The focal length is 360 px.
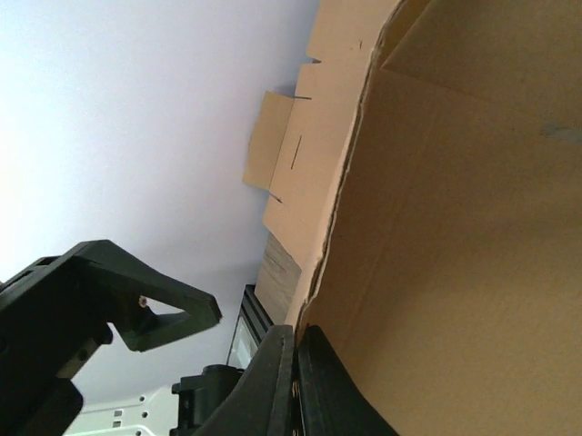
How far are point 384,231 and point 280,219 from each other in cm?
47.3

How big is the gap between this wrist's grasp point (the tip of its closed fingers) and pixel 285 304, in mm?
477

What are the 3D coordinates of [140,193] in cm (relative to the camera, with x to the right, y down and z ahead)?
(-26.7, -4.3, 63.4)

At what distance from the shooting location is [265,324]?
0.614m

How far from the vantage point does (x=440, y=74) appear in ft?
0.542

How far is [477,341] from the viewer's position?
0.521 ft

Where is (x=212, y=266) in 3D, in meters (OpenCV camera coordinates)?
(-0.155, 0.098, 0.716)

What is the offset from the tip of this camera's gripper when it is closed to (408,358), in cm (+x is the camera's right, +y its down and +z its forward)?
(5.1, 2.7, 5.9)

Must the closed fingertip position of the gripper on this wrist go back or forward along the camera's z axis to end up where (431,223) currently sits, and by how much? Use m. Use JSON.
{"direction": "forward", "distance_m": 0.065}

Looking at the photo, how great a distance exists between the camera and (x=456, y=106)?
16.5 cm

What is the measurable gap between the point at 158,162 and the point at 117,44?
19.7 cm

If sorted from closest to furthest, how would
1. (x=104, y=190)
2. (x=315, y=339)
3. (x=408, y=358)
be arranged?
(x=315, y=339), (x=408, y=358), (x=104, y=190)

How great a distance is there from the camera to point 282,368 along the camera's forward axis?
0.227ft

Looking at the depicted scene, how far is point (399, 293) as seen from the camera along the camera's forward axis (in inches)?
6.17

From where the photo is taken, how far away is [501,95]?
0.167 m

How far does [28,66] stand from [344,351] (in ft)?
2.076

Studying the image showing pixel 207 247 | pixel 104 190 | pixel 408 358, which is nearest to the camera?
pixel 408 358

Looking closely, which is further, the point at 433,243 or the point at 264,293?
the point at 264,293

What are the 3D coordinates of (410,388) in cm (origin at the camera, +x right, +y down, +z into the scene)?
(5.3, 7.4, 15.4)

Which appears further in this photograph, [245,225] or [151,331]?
[245,225]

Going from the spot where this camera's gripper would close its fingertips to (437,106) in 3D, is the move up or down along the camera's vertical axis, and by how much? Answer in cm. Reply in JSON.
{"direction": "up", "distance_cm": 8.6}

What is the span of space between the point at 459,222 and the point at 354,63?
0.379 m

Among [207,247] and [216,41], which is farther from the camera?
[207,247]

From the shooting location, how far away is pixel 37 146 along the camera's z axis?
0.557 meters

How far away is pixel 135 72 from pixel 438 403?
24.61 inches

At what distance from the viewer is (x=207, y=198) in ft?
2.228

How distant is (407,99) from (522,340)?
122mm
